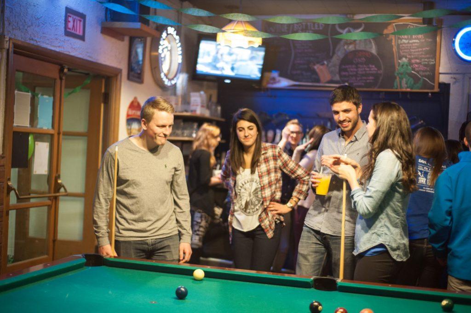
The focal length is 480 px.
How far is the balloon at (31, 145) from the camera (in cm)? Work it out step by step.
Edge pixels: (31, 133), (30, 158)
Real span ~ 22.6 cm
Span in pixels = sqrt((31 - 30)**2 + (158 - 133)**2) = 25 px
Distance from the camera = focal length * real span / span in pixels = 480 * 22.6 / 25 = 433.9 cm
